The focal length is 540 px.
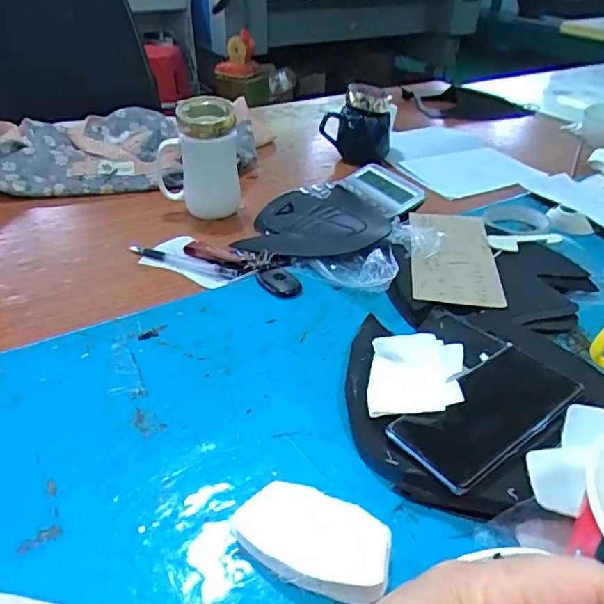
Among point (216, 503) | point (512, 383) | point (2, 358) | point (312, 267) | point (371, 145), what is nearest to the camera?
point (216, 503)

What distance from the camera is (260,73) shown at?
91.63 inches

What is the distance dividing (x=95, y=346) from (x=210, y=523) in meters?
0.218

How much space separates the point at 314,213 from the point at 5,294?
368 mm

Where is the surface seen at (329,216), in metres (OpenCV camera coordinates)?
(0.035, -0.108, 0.676)

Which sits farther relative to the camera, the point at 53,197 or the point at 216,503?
the point at 53,197

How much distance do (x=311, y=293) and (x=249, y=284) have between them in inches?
2.72

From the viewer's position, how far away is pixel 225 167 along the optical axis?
73.2 cm

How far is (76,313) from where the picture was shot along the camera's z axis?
0.563 metres

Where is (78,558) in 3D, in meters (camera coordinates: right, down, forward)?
(-0.146, 0.167, 0.350)

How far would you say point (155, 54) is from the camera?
1952 millimetres

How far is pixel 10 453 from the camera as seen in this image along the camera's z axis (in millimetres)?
411

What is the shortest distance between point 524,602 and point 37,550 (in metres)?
0.317

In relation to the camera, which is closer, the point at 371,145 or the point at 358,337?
the point at 358,337

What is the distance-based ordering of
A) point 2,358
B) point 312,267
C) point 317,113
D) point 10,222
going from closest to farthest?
point 2,358
point 312,267
point 10,222
point 317,113

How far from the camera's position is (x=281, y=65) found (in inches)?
93.52

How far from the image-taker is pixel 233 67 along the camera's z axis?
2.216 meters

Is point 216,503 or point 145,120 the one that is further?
point 145,120

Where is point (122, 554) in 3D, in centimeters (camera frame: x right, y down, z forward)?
(-11.8, 16.6, 35.3)

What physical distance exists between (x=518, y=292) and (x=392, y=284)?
130 millimetres

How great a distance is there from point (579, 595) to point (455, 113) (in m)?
1.067

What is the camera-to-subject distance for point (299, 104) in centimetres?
104.5

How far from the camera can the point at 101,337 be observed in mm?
514
